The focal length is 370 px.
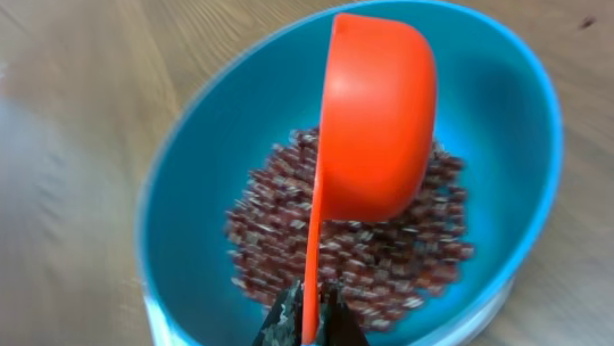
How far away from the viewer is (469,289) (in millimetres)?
143

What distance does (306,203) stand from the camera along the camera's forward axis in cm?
18.9

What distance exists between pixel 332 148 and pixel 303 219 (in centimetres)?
9.0

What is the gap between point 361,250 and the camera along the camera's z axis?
16.8cm

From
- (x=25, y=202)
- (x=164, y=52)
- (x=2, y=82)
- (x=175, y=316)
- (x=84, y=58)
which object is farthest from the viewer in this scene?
(x=2, y=82)

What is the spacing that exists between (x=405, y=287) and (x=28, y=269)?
1.202ft

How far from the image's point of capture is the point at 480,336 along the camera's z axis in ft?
0.571

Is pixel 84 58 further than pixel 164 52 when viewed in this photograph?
Yes

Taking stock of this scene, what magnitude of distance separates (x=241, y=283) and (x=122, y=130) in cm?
32.5

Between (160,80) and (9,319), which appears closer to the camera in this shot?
(9,319)

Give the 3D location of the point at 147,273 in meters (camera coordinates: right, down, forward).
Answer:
(-0.061, 0.039, 0.144)

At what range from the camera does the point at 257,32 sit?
0.427 m

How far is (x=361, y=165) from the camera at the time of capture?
0.323 feet

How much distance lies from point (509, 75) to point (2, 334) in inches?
16.41

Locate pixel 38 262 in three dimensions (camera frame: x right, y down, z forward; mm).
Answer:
(-253, 84, 355)

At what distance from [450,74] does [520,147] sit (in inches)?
2.01

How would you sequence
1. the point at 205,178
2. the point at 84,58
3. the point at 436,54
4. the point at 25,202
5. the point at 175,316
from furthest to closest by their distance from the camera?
the point at 84,58 > the point at 25,202 > the point at 205,178 > the point at 436,54 > the point at 175,316

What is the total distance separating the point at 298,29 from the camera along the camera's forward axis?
0.191 metres

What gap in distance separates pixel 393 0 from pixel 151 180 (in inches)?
5.62

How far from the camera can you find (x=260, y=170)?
220 millimetres

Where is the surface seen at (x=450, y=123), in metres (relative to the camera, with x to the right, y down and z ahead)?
(0.072, -0.025, 0.182)

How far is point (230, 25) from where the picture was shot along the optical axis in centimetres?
46.5

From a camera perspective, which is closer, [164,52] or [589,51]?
[589,51]
